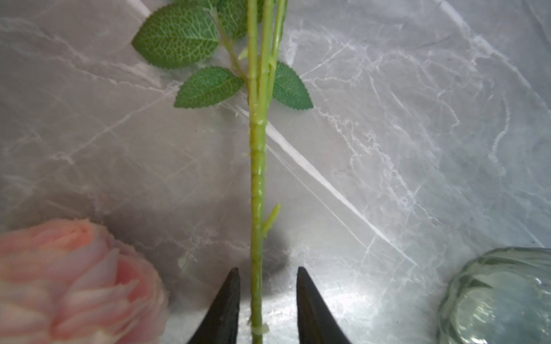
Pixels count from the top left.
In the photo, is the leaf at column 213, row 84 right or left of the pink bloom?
right
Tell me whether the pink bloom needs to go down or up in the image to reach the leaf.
up
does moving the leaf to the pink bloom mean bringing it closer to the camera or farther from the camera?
closer
